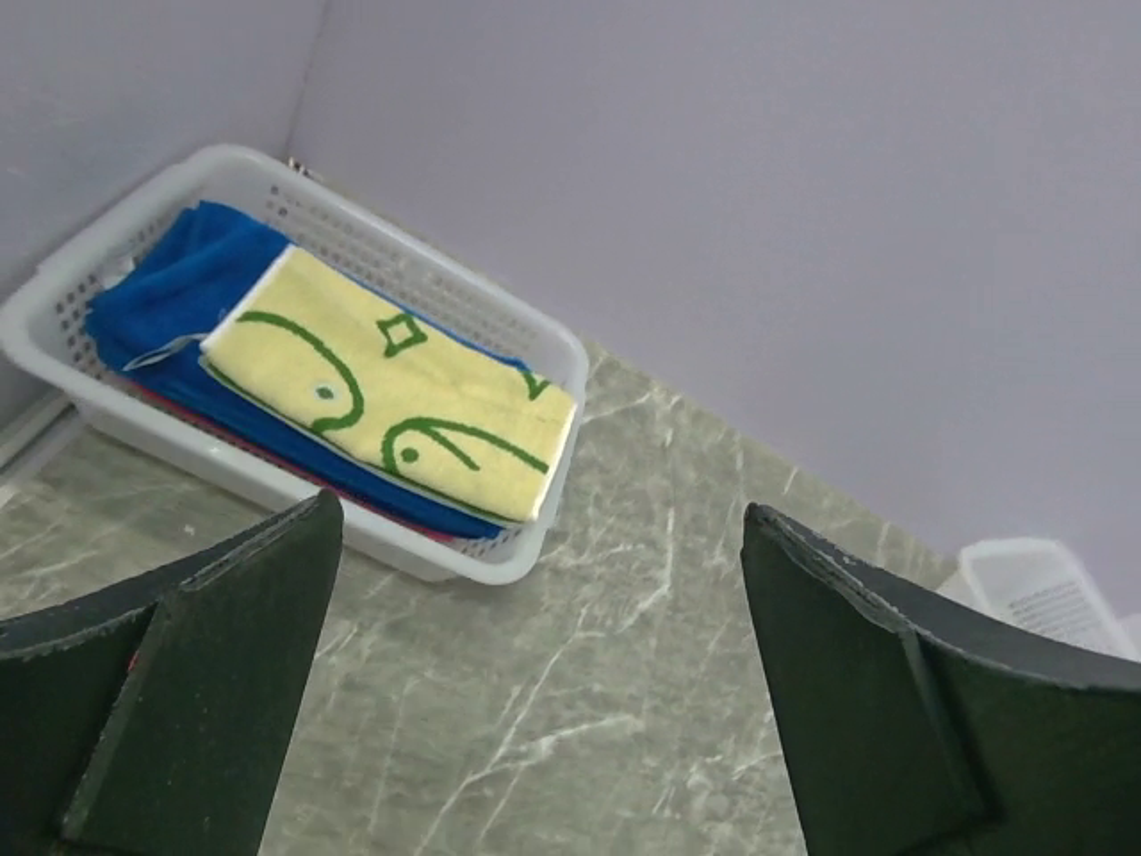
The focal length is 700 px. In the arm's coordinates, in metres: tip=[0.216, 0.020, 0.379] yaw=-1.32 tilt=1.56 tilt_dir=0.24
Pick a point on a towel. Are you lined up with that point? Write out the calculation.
Towel: pixel (421, 409)
Where the gripper would land, going straight down: (249, 808)
Offset right in the picture ≈ 0.032 m
Offset up in the picture ≈ 0.243 m
Picture right, in the arm's axes = (cos(yaw), sin(yaw)) = (cos(-1.32), sin(-1.32)) = (0.248, -0.969)
Picture up, in the arm's axes = (-sin(yaw), cos(yaw)) = (0.969, 0.248)
Move = offset right × picture right + offset up × picture up = 0.032 × (0.248, -0.969) + 0.243 × (0.969, 0.248) = (0.243, 0.029) m
New position = tip + move = (0.216, 0.020) + (0.243, 0.029) = (0.459, 0.049) m
Distance to move = √(0.243² + 0.029²) = 0.245 m
Lined up (within 0.02 m)? 0.245 ≥ 0.02, so no
